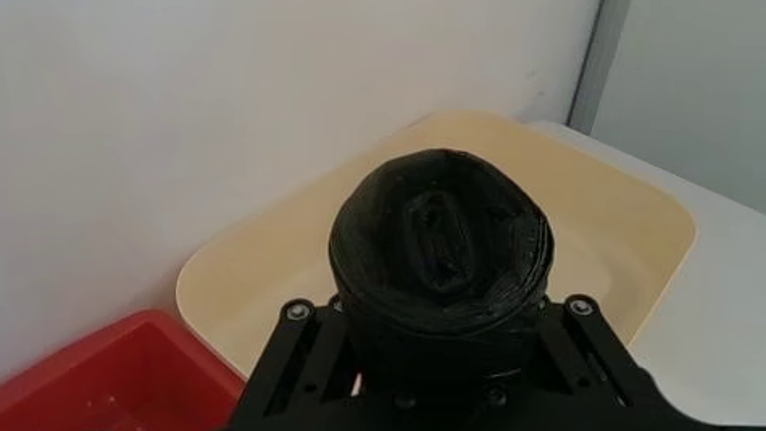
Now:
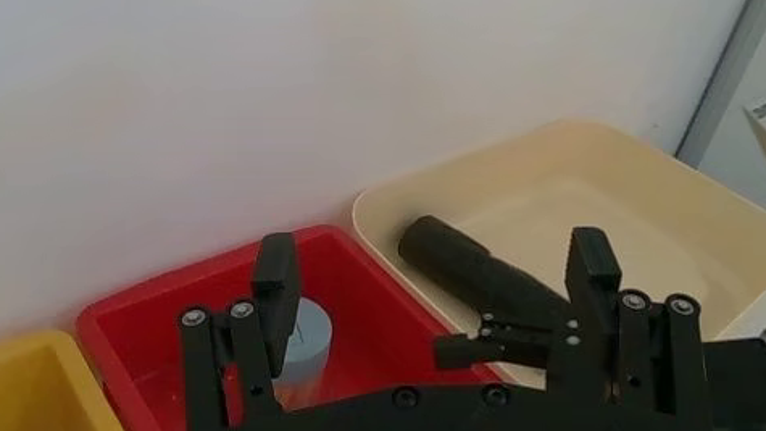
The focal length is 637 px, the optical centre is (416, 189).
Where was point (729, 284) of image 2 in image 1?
[634, 270]
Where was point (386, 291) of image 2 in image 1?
[220, 392]
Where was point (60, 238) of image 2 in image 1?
out of view
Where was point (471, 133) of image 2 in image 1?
[321, 154]
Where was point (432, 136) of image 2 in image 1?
[270, 170]
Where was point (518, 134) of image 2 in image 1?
[382, 141]
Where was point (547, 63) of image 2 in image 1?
[398, 57]
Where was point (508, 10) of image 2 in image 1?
[332, 9]
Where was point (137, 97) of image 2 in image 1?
out of view
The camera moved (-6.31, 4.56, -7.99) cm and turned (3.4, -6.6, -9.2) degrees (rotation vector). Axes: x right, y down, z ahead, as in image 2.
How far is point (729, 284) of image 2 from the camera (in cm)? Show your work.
Match in image 1: (634, 270)
Lens distortion: small
With the camera's turn undone = (634, 270) rotated by (-3.4, 6.6, 9.2) degrees = (702, 355)
Shift in y = 355 - 284 = 71 px
Pixels from centre = 355 - 189 = 166 px
Depth = (focal length * move down - pixels from centre * move ahead) / shift = (637 * 4.56 - 166 * (-7.99)) / 71 = (2904.72 - (-1326.34)) / 71 = 4231.06 / 71 = 59.6 cm
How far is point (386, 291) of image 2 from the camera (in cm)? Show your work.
Match in image 1: (220, 392)
Lens distortion: small
With the camera's turn undone = (220, 392) rotated by (-3.4, 6.6, 9.2) degrees = (263, 399)
Shift in x = 263 - 386 = -123 px
Pixels from centre = 263 - 416 = -153 px
Depth = (focal length * move right - pixels from centre * move ahead) / shift = (637 * (-6.31) - (-153) * (-7.99)) / (-123) = (-4019.47 - 1222.47) / (-123) = -5241.94 / (-123) = 42.6 cm
